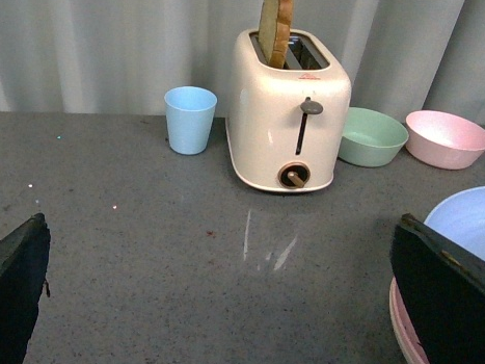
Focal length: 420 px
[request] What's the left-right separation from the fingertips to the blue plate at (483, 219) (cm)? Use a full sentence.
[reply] To line the gripper up with the blue plate at (483, 219), it needs to move 29.3 centimetres right.
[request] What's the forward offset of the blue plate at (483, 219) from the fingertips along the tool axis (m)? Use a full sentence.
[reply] Counting only the direction the gripper points, the blue plate at (483, 219) is ahead of the jaw tips by 0.238 metres.
